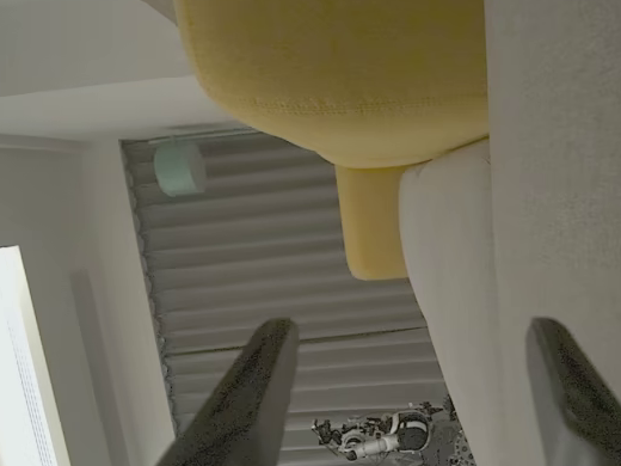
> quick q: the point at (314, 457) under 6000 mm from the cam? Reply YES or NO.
YES
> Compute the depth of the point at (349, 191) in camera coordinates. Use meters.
2.998 m
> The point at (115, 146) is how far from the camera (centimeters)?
401.8 cm
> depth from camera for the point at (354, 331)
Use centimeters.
394.7 cm
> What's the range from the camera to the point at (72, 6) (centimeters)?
204.3 cm
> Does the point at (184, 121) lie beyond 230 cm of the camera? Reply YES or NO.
YES
